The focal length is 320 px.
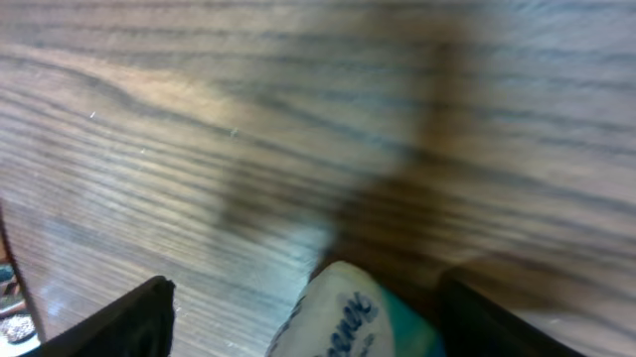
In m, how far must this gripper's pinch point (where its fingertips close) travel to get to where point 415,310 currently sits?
0.033

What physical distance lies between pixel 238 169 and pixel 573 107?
90 mm

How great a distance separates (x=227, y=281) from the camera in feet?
0.400

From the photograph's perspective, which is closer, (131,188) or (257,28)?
(257,28)

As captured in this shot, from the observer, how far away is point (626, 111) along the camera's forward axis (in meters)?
0.069

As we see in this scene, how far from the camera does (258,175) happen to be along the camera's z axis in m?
0.102

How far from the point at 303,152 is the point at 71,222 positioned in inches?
4.54

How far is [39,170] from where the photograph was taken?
0.134m

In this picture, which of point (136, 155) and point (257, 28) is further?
point (136, 155)

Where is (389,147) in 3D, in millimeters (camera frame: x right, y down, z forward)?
(20, -8, 87)

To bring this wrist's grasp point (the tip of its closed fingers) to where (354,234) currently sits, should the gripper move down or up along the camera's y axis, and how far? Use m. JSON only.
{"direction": "up", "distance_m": 0.017}

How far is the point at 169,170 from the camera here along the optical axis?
11.3cm

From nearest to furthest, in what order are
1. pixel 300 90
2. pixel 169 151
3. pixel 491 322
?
pixel 491 322, pixel 300 90, pixel 169 151

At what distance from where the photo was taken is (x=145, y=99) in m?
0.106

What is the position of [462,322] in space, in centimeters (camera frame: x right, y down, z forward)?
(3.6, 3.6, 7.9)

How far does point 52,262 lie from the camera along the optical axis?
0.504 feet

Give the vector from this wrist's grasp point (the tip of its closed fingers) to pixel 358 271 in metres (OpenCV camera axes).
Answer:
(0.014, -0.005, 0.006)

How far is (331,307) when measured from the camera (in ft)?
0.287

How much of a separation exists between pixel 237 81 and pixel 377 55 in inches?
1.61

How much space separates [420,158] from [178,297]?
0.112 m

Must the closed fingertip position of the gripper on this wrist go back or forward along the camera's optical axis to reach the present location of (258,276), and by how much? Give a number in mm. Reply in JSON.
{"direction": "forward", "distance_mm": 21}

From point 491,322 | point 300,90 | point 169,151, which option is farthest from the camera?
point 169,151

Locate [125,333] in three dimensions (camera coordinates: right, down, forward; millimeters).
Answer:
(-41, 34, 69)

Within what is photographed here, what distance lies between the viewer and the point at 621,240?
77mm

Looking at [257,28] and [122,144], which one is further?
[122,144]

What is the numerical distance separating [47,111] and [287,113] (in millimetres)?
99

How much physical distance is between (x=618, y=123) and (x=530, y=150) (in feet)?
0.056
